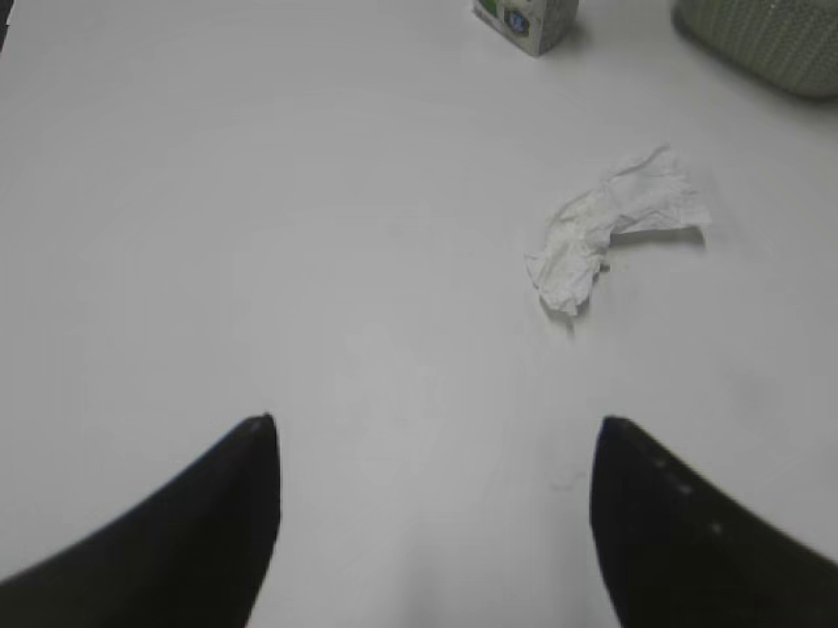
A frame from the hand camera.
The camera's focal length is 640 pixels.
Input: left/right + up/down from the gripper axis to the sage-green basket located at (x=783, y=39)
Options: 208 millimeters right / 80 millimeters down | 208 millimeters left / 80 millimeters up | 208 millimeters right / 80 millimeters up | 208 millimeters left / 80 millimeters down
Output: 208 millimeters right / 80 millimeters up
Input: how far ahead of the gripper tips is the white waste paper wad located at (x=647, y=195) along its axis
Options: 264 millimeters | 60 millimeters | 126 millimeters
Output: 264 millimeters
Input: Along the gripper's forward direction, how far do the fingertips have left to the sage-green basket located at (x=783, y=39)?
Options: 309 millimeters | 143 millimeters | 210 millimeters
Output: 309 millimeters
Input: Is the white waste paper wad located at (x=647, y=195) right of the gripper or left of it?
Options: right | left
Output: right
